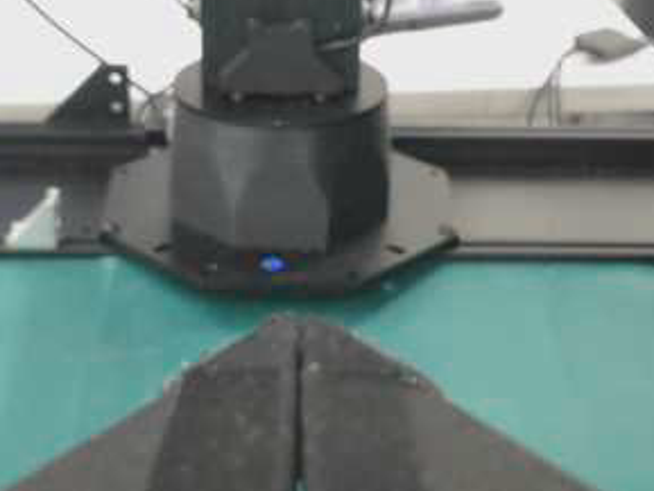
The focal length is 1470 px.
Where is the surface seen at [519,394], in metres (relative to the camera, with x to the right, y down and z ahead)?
(0.092, 0.072, 0.704)

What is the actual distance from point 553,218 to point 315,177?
0.167 meters

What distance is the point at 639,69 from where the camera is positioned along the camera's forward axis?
4.544 ft

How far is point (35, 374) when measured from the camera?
2.322 ft

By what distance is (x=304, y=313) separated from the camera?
769 mm

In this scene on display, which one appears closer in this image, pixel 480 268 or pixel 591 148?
pixel 480 268

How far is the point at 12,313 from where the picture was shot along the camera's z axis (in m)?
0.761

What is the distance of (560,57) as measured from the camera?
1.399m

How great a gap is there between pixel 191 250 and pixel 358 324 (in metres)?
0.106

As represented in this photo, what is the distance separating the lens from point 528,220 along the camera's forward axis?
0.875 meters

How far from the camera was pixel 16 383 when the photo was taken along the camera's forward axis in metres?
0.701

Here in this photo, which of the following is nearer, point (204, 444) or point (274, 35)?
point (204, 444)

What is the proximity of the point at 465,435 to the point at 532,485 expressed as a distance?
0.011 metres

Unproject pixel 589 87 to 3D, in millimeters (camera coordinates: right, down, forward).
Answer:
(238, -144, 1349)

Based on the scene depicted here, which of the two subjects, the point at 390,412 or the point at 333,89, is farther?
the point at 333,89

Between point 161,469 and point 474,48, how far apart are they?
52.85 inches

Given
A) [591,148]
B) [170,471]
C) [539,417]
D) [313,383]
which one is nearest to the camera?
[170,471]

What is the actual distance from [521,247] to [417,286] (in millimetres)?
73

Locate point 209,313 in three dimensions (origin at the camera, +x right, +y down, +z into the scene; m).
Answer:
(-0.061, 0.035, 0.766)

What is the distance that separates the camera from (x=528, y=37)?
145.7 cm

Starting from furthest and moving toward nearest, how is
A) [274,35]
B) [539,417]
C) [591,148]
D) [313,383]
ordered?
[591,148] > [274,35] > [539,417] > [313,383]

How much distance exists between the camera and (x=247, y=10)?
77.8cm

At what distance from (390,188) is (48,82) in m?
0.456
